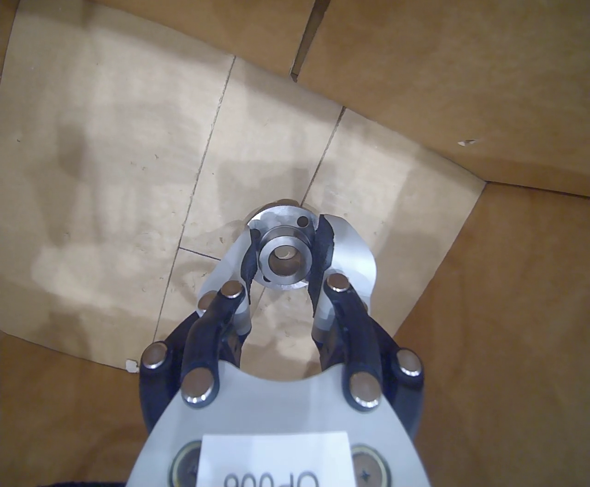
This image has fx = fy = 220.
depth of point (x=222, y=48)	4 in
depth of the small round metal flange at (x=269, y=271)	5 in
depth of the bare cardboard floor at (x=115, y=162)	5 in
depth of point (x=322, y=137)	5 in
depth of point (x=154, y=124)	4 in
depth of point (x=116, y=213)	5 in
